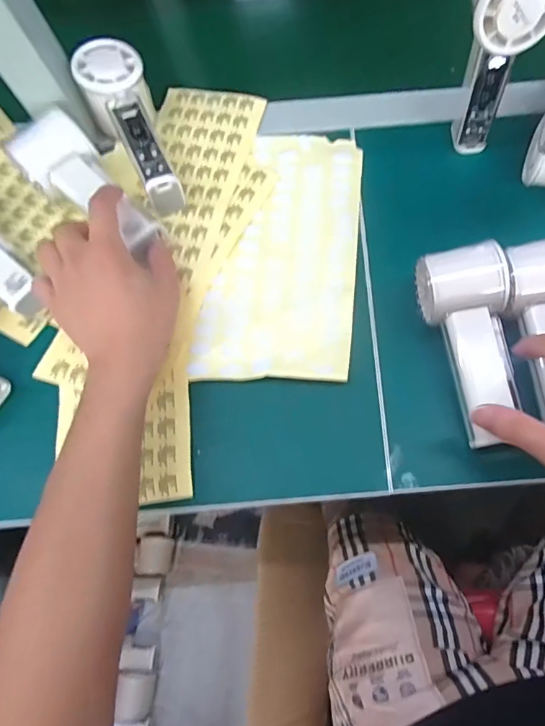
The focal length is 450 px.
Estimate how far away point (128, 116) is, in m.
0.382
